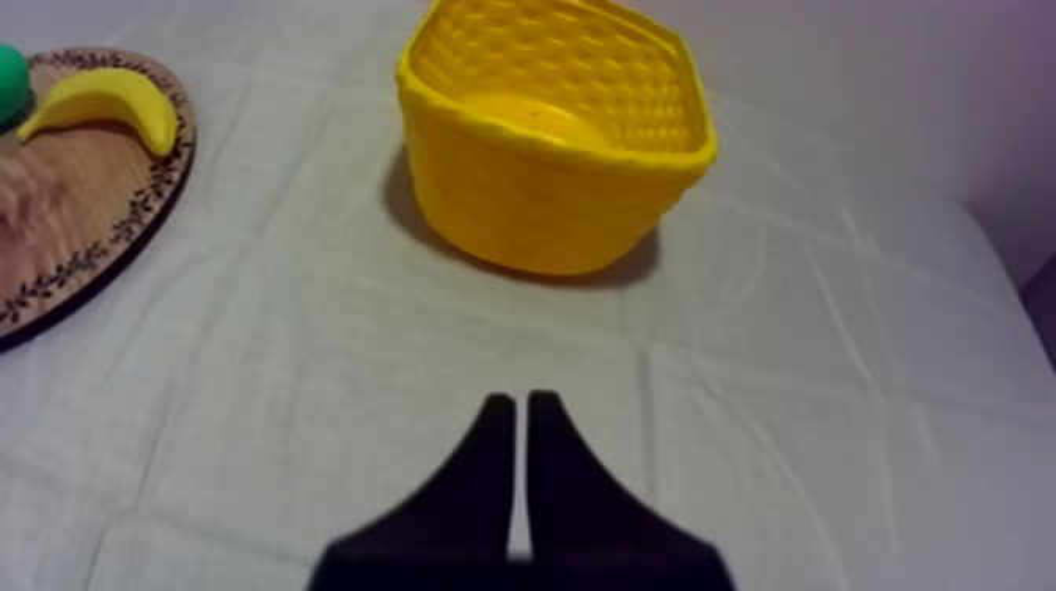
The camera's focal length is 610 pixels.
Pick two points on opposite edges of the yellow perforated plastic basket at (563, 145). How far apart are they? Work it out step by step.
Actual size: about 16.7 cm
Opposite edges: (406, 137), (715, 137)
Size in the image = 715 - 406 = 309 px
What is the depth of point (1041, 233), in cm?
70.3
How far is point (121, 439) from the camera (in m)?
0.22
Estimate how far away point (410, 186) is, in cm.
38.0
